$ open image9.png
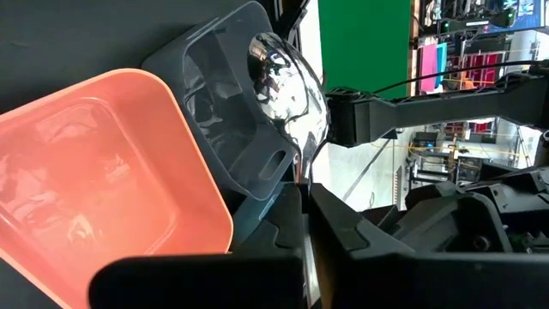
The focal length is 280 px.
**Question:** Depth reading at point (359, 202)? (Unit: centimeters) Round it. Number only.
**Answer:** 354

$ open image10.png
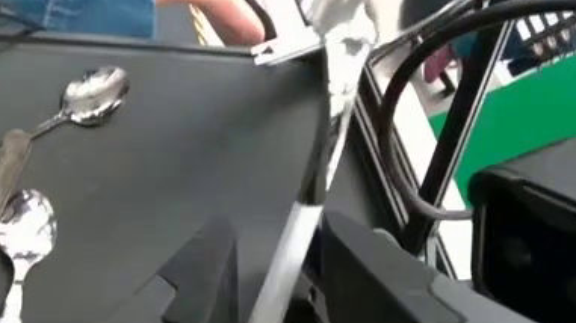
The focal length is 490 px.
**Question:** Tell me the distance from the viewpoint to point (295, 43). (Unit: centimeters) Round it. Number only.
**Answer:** 51

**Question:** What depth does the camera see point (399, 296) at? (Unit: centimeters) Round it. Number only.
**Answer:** 7

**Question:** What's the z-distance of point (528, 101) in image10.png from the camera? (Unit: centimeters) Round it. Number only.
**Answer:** 139

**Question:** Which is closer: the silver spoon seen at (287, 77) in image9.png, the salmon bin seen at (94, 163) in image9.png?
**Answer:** silver spoon

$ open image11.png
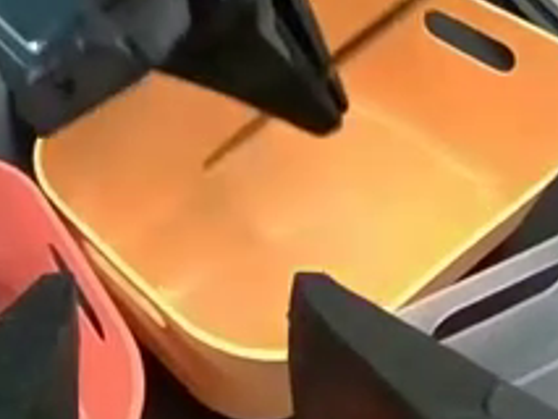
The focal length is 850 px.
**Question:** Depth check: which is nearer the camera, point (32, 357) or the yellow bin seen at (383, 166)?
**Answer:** point (32, 357)

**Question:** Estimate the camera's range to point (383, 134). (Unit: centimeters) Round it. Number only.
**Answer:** 44

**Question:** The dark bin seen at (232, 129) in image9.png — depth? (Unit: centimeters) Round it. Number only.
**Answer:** 40

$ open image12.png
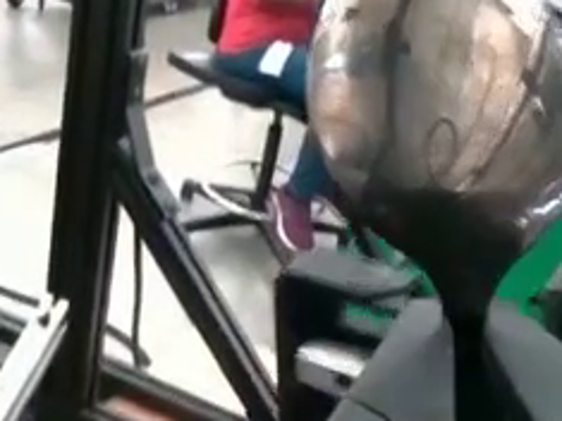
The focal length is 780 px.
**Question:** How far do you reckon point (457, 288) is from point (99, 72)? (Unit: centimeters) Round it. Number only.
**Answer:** 44

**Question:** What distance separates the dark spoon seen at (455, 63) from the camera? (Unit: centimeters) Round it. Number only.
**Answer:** 9

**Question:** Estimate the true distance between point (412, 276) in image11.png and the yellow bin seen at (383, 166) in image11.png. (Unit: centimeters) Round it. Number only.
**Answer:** 7

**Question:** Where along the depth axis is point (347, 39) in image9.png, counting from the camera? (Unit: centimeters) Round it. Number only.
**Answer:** 147

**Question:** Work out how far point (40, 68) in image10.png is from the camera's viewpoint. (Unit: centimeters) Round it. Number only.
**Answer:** 34

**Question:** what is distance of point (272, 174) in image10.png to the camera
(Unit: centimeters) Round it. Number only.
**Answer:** 47

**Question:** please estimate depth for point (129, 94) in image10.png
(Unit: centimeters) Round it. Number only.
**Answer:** 39

